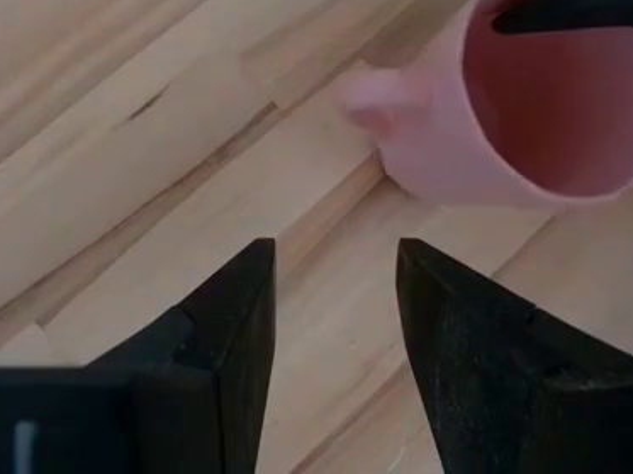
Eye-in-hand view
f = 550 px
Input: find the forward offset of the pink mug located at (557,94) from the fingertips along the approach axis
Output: 141 millimeters.
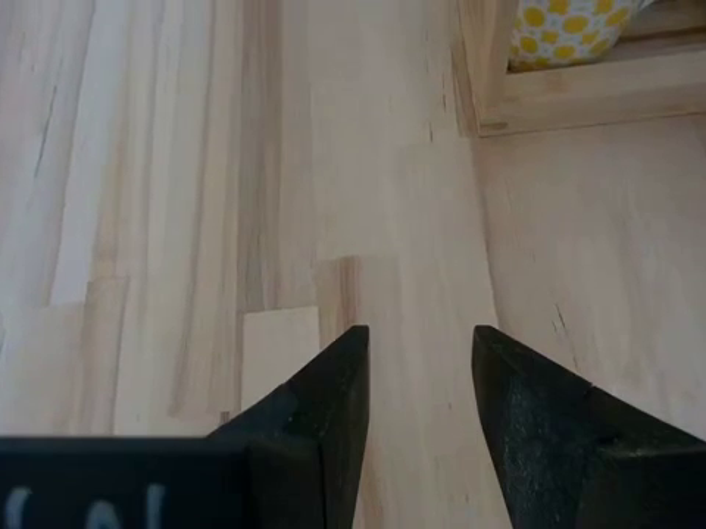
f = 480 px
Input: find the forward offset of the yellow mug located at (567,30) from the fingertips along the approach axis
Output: 158 millimeters.
